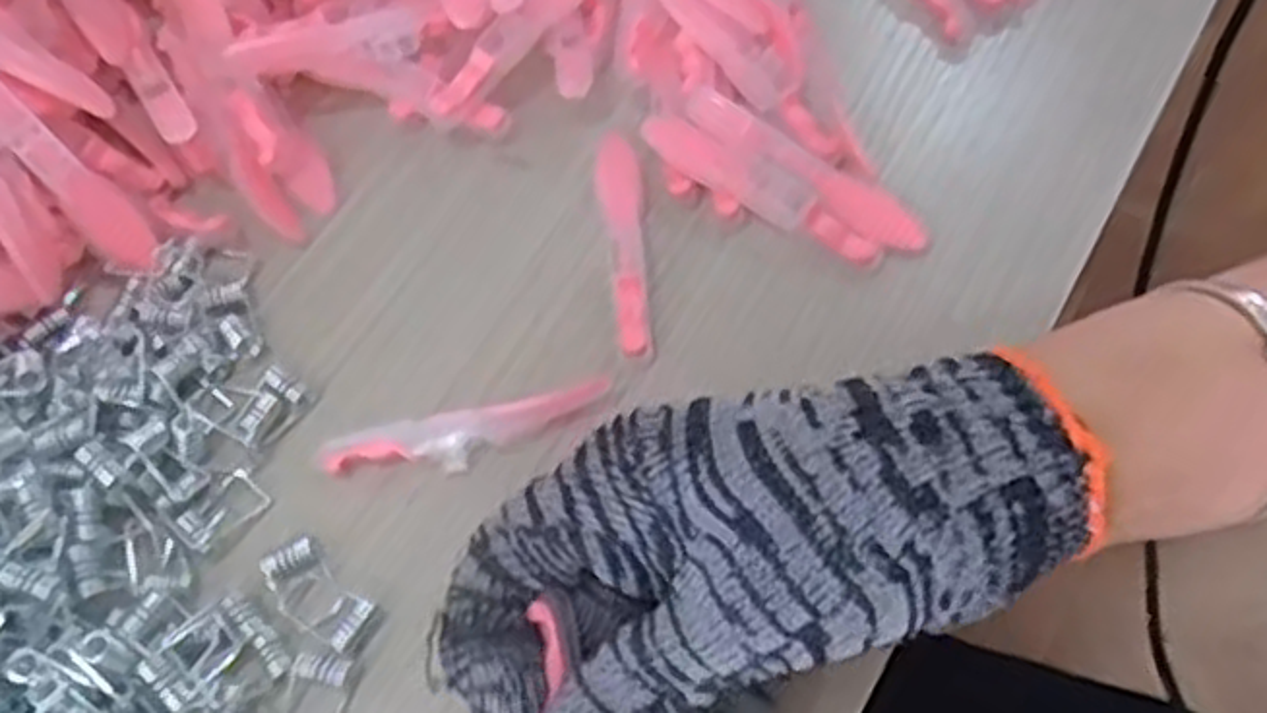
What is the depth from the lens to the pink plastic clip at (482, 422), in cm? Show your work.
Opposite edges: (319, 458), (606, 394)
True span across the line of sight ≈ 7.8 cm
Span in the image = √((606 - 319)² + (458 - 394)²) = 294 px
Focal length ≈ 1200 px
Distance = focal length · true span / span in the image = 1200 · 7.8 / 294 = 31.8 cm
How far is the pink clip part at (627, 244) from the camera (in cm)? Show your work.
Opposite edges: (611, 132), (641, 356)
True span across the line of sight ≈ 6.5 cm
Span in the image = √((641 - 611)² + (356 - 132)²) = 226 px
Distance = focal length · true span / span in the image = 1200 · 6.5 / 226 = 34.5 cm
